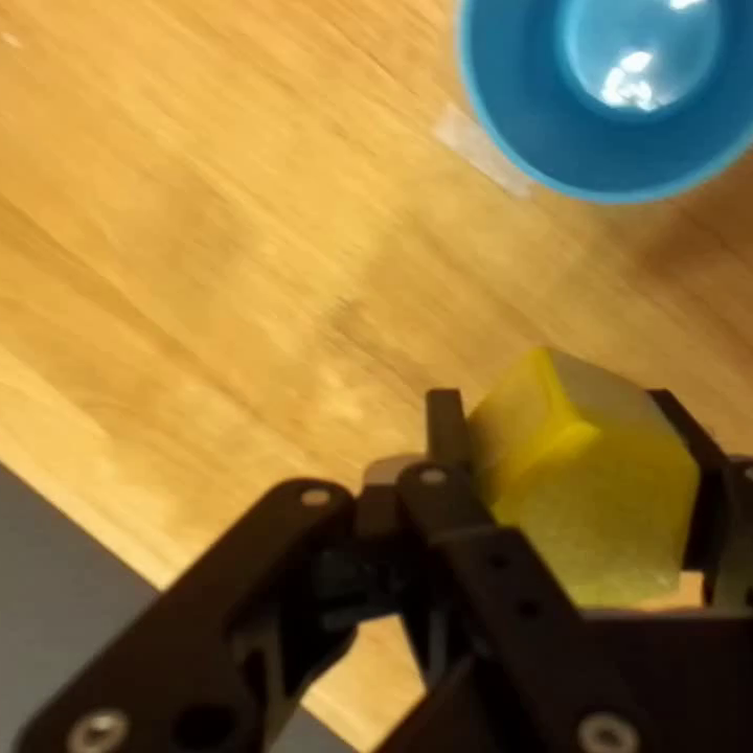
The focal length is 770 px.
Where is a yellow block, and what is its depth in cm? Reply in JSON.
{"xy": [584, 461], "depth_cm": 12.9}
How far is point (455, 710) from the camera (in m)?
0.081
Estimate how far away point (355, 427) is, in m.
0.359
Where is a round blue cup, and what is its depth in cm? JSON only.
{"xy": [625, 90], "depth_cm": 25.7}
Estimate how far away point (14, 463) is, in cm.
45.3
